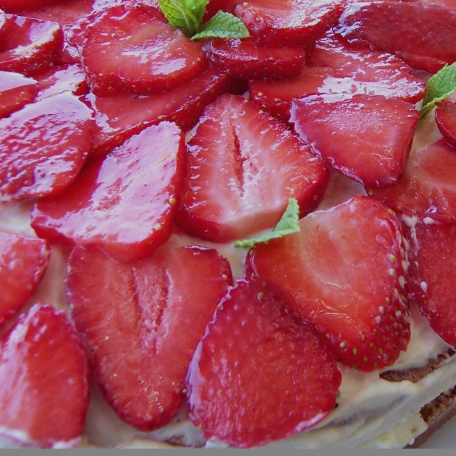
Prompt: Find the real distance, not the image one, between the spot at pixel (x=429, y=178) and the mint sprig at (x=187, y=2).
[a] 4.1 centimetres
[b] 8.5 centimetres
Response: b

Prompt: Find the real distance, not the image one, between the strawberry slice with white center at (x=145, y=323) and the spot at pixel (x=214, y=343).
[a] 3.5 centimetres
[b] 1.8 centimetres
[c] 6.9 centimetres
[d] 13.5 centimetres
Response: b

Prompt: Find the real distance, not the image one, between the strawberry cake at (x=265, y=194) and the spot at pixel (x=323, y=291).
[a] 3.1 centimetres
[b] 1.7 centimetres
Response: a

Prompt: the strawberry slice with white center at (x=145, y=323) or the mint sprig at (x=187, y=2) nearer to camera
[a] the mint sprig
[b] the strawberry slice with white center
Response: b

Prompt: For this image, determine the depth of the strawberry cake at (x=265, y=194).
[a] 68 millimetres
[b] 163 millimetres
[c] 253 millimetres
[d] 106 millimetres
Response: c

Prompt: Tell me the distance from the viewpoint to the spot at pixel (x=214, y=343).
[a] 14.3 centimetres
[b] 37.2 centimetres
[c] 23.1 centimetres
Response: c

